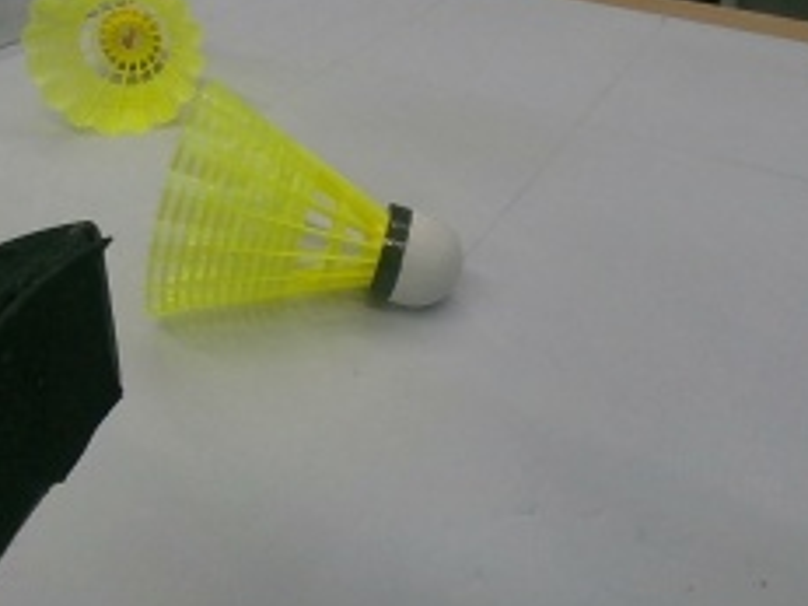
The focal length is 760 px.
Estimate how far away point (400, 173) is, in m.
0.278
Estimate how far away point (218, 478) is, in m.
0.169
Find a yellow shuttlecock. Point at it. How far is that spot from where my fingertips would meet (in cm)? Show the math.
Where the fingertips would meet: pixel (481, 285), depth ~ 11.2 cm
Yellow shuttlecock: pixel (110, 33), depth ~ 29.3 cm
Ahead = object depth - fingertip depth = 29.3 - 11.2 = 18.1 cm
Right of the fingertips ~ -12.9 cm
Down from the fingertips ~ -8.4 cm
Straight-line distance = sqrt(ahead**2 + right**2 + down**2) = sqrt(18.1**2 + (-12.9)**2 + (-8.4)**2) = 23.8 cm
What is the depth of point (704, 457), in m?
0.178
